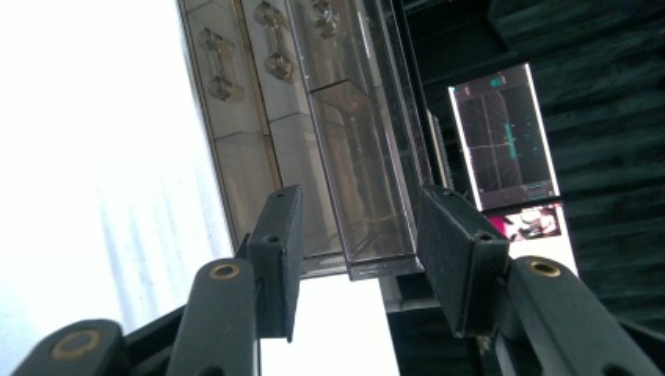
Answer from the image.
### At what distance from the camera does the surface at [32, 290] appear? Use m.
0.100 m

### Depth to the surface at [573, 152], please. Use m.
1.440 m

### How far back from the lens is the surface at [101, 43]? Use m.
0.138 m

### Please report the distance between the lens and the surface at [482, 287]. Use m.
0.072 m

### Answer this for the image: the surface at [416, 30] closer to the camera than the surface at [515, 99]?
No

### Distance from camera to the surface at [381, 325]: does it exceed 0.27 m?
Yes

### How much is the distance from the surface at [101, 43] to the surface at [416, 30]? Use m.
1.622 m

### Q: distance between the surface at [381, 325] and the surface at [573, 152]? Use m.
1.435 m

